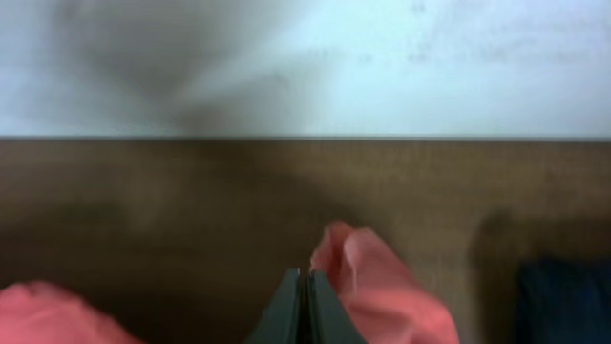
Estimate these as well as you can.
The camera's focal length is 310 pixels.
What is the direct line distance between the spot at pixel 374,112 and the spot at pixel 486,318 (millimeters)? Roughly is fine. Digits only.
182
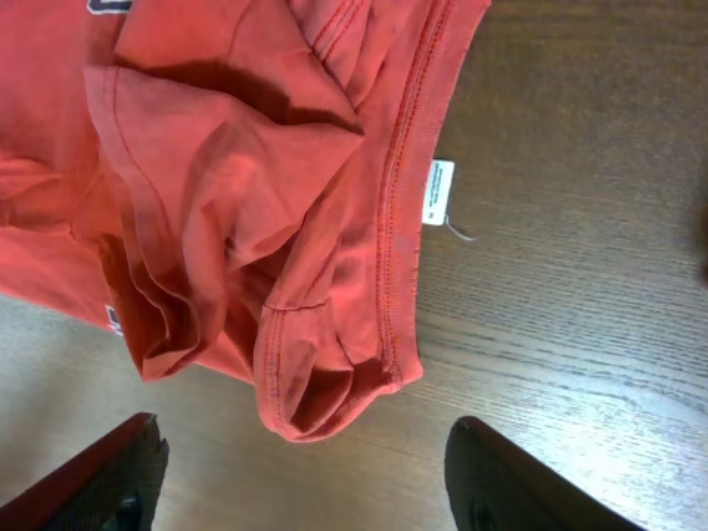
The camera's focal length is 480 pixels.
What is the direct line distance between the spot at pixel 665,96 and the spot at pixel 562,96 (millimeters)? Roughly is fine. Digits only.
40
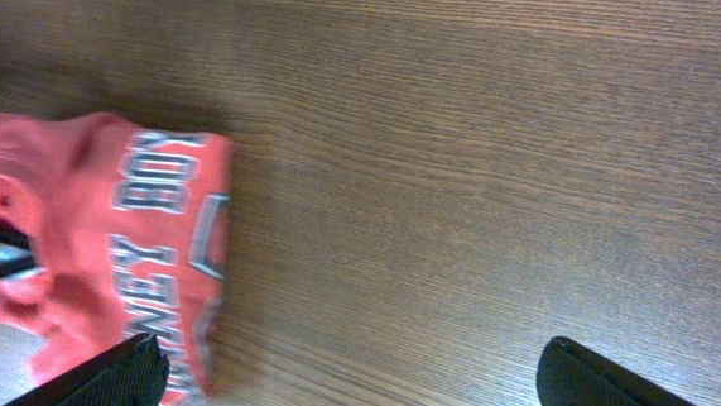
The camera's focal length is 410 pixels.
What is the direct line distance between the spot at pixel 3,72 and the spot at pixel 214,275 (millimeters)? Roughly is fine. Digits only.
274
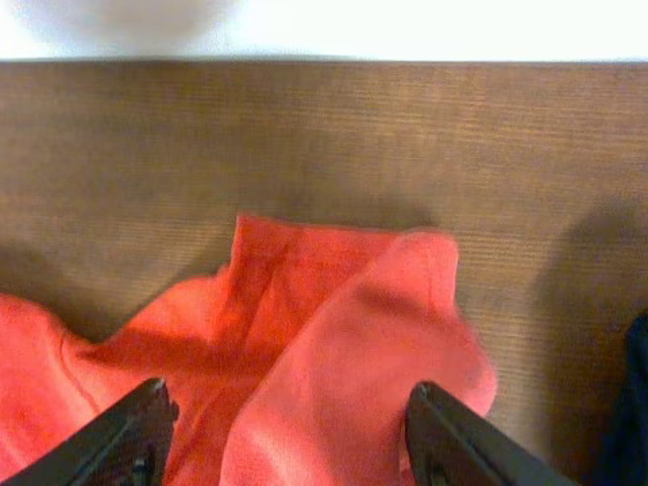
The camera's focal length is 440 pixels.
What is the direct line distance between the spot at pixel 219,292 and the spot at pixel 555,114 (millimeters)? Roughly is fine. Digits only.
169
